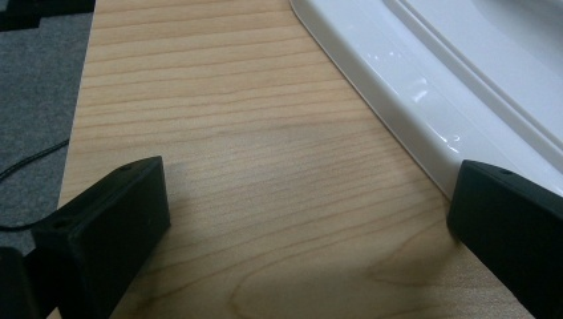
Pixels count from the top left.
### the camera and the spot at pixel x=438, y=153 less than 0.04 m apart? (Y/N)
N.

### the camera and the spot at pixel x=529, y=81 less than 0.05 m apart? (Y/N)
N.

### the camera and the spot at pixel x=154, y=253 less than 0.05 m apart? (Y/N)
N.

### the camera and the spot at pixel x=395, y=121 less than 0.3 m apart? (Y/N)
Y.

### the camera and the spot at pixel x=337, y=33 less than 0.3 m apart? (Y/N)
Y.

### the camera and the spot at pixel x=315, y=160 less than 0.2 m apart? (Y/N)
Y.

